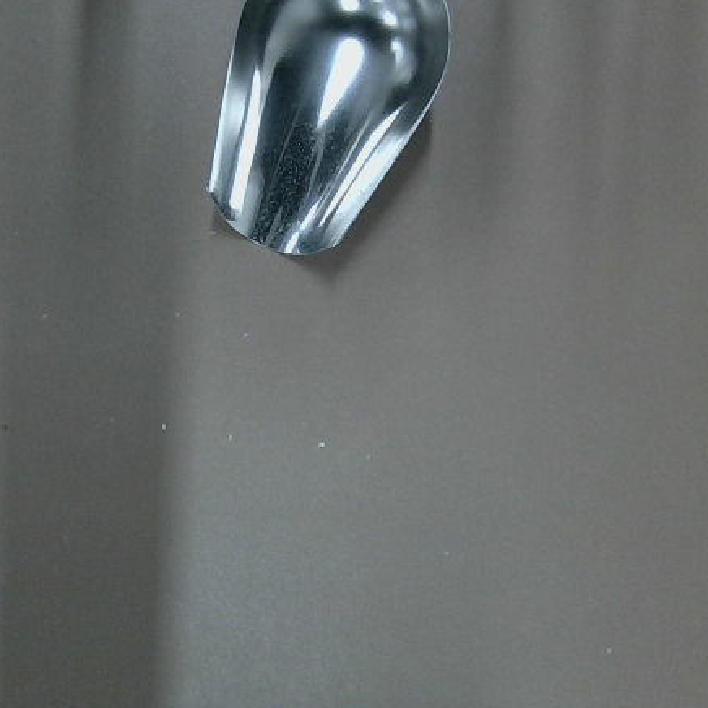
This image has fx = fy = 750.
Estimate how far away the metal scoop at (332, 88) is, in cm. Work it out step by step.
True size ~ 9.3 cm
Edges: (229, 63), (425, 112)
Apparent size = sqrt((425 - 229)**2 + (112 - 63)**2) = 202 px
Distance from the camera = focal length * true size / apparent size = 750 * 9.3 / 202 = 34.5 cm
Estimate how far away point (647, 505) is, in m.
0.377
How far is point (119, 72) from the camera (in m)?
0.373
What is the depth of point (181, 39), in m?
0.373
